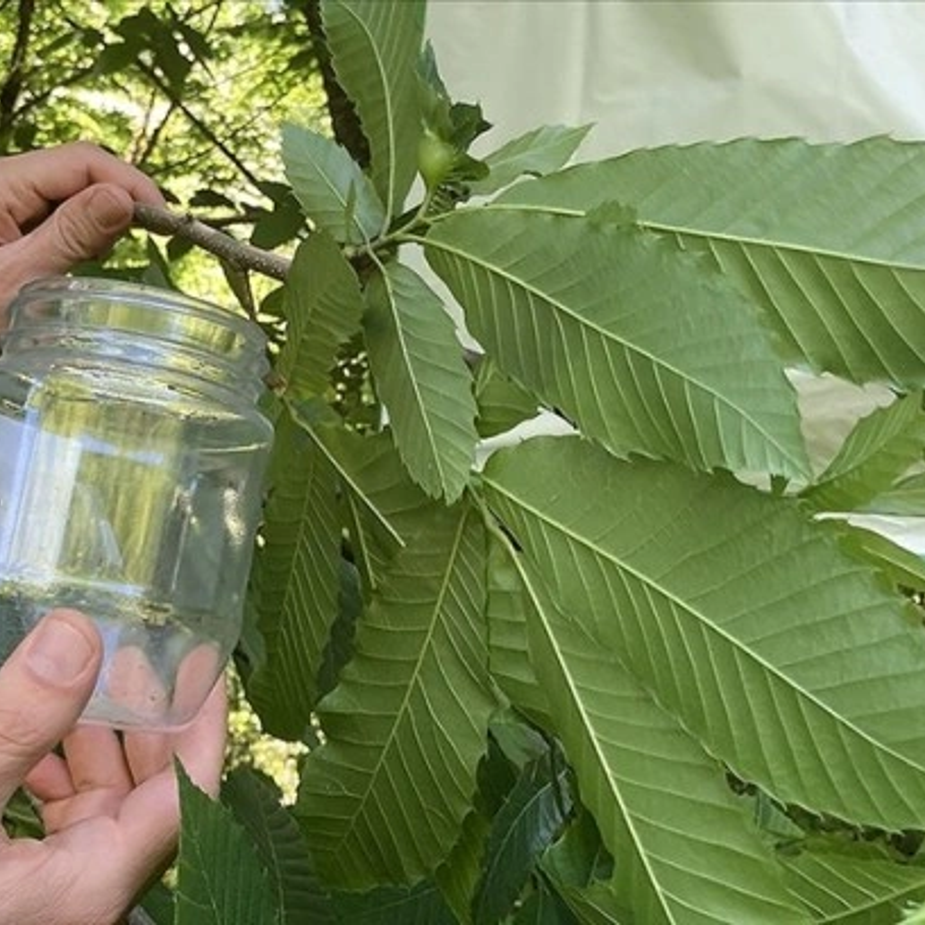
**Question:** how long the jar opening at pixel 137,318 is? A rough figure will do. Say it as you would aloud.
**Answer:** eight centimetres

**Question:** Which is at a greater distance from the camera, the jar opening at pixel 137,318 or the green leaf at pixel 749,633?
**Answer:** the jar opening

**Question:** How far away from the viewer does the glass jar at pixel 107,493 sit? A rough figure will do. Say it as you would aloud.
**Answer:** seventy-five centimetres

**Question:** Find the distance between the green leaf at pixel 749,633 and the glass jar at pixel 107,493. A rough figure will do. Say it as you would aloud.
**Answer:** twenty-four centimetres

